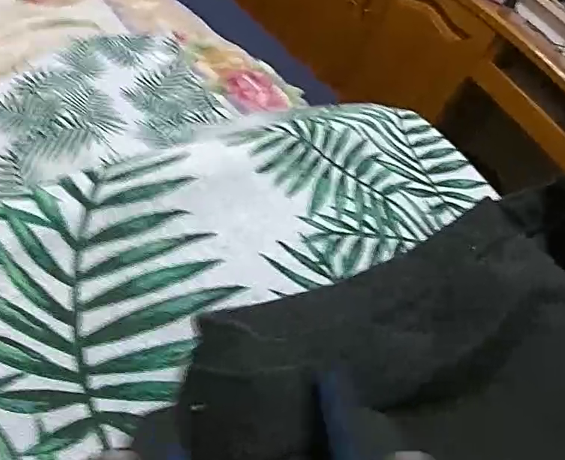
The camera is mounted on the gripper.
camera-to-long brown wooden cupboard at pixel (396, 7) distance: 115.6 cm.
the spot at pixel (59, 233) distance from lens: 14.0 cm.
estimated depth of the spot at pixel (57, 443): 10.2 cm.
